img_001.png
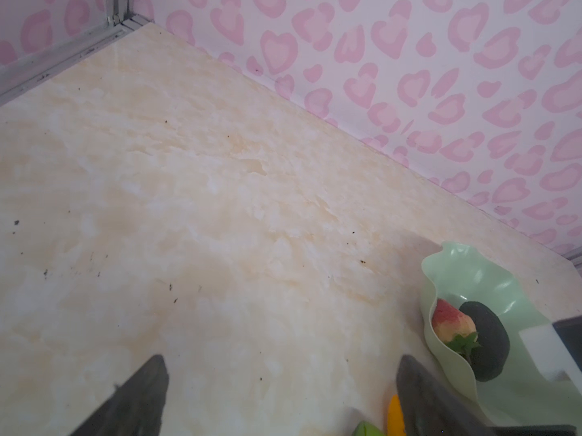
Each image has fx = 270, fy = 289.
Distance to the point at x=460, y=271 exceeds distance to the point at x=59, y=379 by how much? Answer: 22.6 centimeters
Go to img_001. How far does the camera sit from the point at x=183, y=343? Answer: 23.1 centimeters
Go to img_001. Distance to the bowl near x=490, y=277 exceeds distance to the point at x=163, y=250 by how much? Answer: 14.5 centimeters
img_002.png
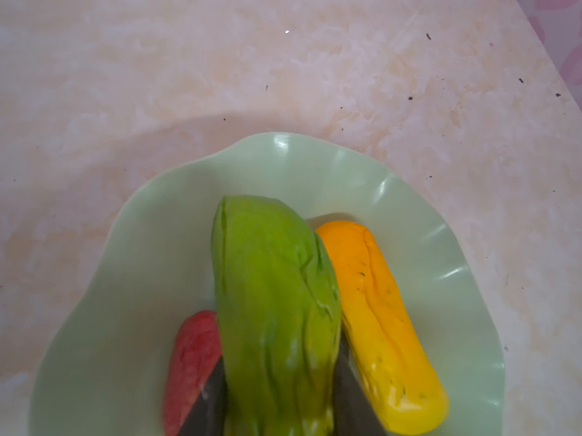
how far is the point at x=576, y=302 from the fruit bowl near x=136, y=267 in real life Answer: 40.7 centimeters
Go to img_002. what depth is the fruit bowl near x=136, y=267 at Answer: 12.3 centimeters
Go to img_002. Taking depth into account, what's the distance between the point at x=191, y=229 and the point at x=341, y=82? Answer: 20.3 centimeters
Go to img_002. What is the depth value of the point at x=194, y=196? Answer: 13.9 centimeters
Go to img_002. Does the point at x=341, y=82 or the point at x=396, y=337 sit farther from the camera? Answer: the point at x=341, y=82
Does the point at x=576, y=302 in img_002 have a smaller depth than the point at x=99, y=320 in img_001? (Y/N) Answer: N
